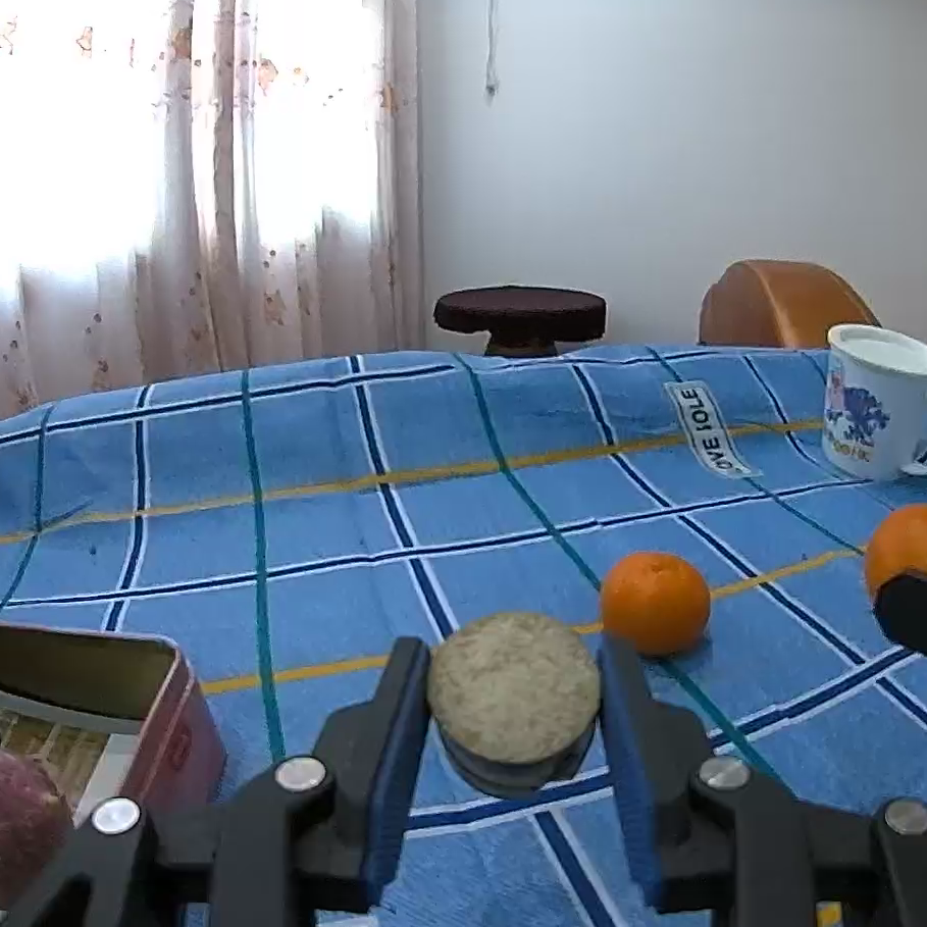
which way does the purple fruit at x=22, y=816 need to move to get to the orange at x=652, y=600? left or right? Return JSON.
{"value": "right"}

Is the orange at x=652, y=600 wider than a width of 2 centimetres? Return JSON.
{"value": true}

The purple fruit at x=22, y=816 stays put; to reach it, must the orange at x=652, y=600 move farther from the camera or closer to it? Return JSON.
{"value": "closer"}

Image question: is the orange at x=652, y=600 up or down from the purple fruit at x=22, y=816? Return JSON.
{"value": "up"}

